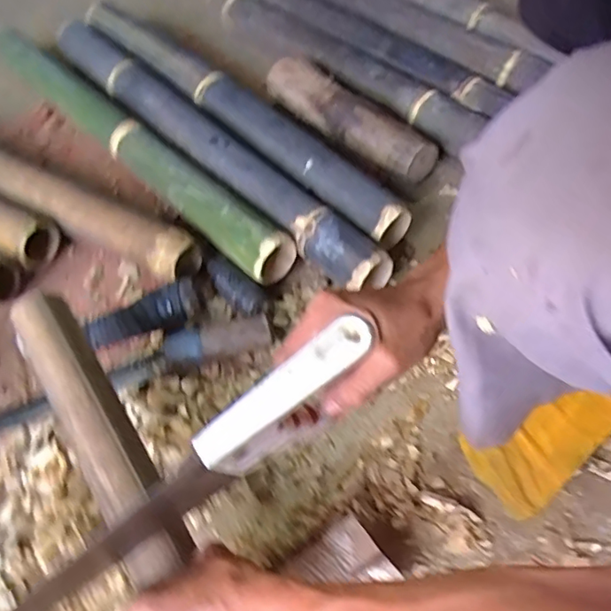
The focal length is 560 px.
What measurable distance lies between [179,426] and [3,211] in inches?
13.63

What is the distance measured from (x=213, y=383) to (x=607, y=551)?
37.5 centimetres

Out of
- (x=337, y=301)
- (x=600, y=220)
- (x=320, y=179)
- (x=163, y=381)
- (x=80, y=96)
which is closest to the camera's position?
(x=600, y=220)

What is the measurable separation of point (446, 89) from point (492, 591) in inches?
24.33

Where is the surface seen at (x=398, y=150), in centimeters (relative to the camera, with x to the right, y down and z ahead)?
(10.7, -17.8, 64.3)

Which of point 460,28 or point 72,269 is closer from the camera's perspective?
point 72,269

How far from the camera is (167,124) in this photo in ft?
2.248

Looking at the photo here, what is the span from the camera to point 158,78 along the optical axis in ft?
2.355

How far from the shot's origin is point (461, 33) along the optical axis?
755 millimetres

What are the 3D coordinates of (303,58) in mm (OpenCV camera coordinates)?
(-3, -325, 737)

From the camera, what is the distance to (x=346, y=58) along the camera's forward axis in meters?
0.731

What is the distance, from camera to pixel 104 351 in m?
0.572

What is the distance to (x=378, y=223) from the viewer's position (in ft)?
1.930

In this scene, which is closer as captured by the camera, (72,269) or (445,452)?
(445,452)

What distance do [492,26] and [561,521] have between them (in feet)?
2.087

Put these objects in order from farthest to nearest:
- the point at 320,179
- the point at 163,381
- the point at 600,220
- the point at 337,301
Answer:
the point at 320,179
the point at 163,381
the point at 337,301
the point at 600,220

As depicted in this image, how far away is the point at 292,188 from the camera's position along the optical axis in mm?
625

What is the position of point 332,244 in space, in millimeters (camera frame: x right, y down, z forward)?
(28, -62, 572)

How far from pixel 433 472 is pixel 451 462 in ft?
0.064

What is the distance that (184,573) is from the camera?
374 mm

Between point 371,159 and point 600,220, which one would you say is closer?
point 600,220

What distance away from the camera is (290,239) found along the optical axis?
1.948ft

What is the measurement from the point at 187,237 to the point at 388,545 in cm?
35.3
